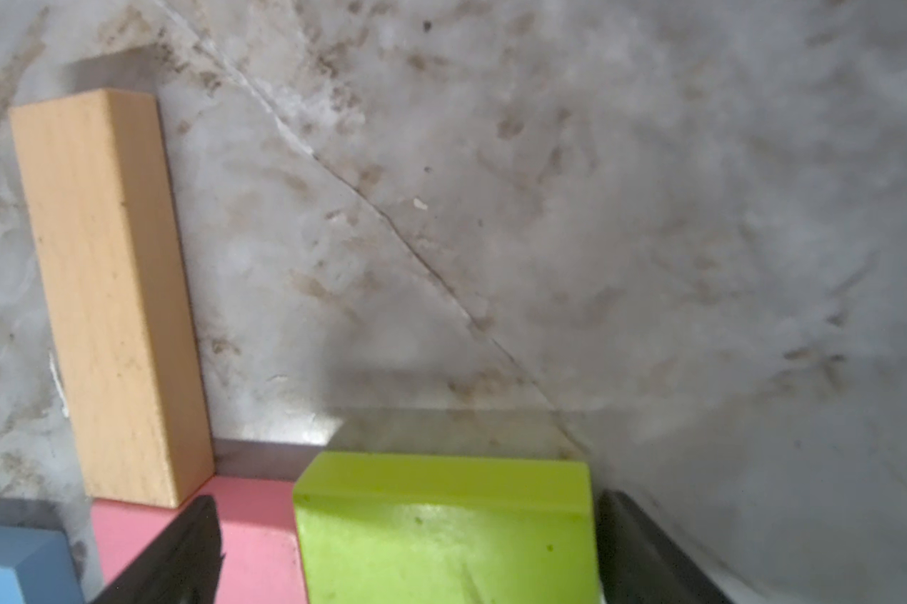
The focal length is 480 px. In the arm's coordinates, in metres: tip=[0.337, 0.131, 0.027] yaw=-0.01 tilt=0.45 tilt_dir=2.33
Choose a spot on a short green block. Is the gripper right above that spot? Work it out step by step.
Short green block: at (446, 555)
Where the gripper would land: (414, 521)
Error right in the image ≈ 0.007 m
Error up in the image ≈ -0.005 m
Image right, in the arm's axes = (cos(yaw), sin(yaw)) = (cos(-0.01), sin(-0.01)) = (1.000, -0.010)
Image up, in the arm's axes = (-sin(yaw), cos(yaw)) = (0.010, 1.000)
Move = error right × image right + error up × image up = 0.007 × (1.000, -0.010) + (-0.005) × (0.010, 1.000) = (0.007, -0.005) m
Target = tip + move = (0.337, 0.131) + (0.007, -0.005) = (0.344, 0.126) m
Distance to move = √(0.007² + (-0.005)²) = 0.009 m
Lined up (within 0.02 m)? 0.009 < 0.02, so yes
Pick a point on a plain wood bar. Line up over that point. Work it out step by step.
Plain wood bar: at (106, 297)
Where the gripper would land: (414, 521)
Error right in the image ≈ -0.071 m
Error up in the image ≈ 0.037 m
Image right, in the arm's axes = (cos(yaw), sin(yaw)) = (cos(-0.01), sin(-0.01)) = (1.000, -0.010)
Image up, in the arm's axes = (-sin(yaw), cos(yaw)) = (0.010, 1.000)
Move = error right × image right + error up × image up = -0.071 × (1.000, -0.010) + 0.037 × (0.010, 1.000) = (-0.071, 0.038) m
Target = tip + move = (0.337, 0.131) + (-0.071, 0.038) = (0.266, 0.169) m
Distance to move = √((-0.071)² + 0.038²) = 0.081 m
Lined up to begin with (within 0.02 m)? 0.081 ≥ 0.02, so no
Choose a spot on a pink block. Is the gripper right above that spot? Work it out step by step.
Pink block: at (254, 561)
Where the gripper would land: (414, 521)
Error right in the image ≈ -0.037 m
Error up in the image ≈ -0.017 m
Image right, in the arm's axes = (cos(yaw), sin(yaw)) = (cos(-0.01), sin(-0.01)) = (1.000, -0.010)
Image up, in the arm's axes = (-sin(yaw), cos(yaw)) = (0.010, 1.000)
Move = error right × image right + error up × image up = -0.037 × (1.000, -0.010) + (-0.017) × (0.010, 1.000) = (-0.037, -0.017) m
Target = tip + move = (0.337, 0.131) + (-0.037, -0.017) = (0.300, 0.114) m
Distance to move = √((-0.037)² + (-0.017)²) = 0.041 m
Lined up (within 0.02 m)? 0.041 ≥ 0.02, so no
